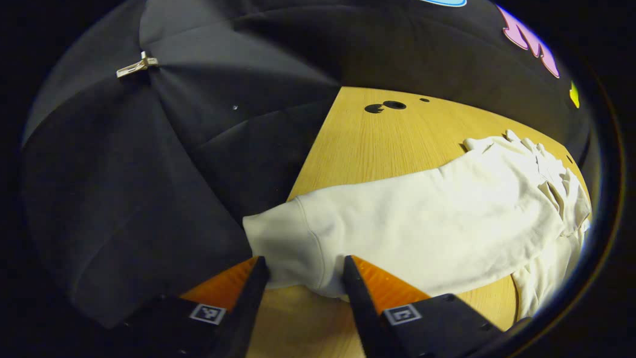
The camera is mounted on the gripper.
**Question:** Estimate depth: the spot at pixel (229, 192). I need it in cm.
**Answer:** 49cm

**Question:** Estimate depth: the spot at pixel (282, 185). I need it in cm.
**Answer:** 62cm

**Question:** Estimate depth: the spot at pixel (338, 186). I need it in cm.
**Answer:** 19cm

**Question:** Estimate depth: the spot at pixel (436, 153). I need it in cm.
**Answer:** 25cm

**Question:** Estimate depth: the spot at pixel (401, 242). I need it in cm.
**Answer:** 15cm

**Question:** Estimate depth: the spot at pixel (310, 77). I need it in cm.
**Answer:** 45cm

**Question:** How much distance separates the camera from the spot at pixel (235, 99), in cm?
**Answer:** 41cm

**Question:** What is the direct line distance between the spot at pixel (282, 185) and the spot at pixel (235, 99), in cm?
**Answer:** 34cm

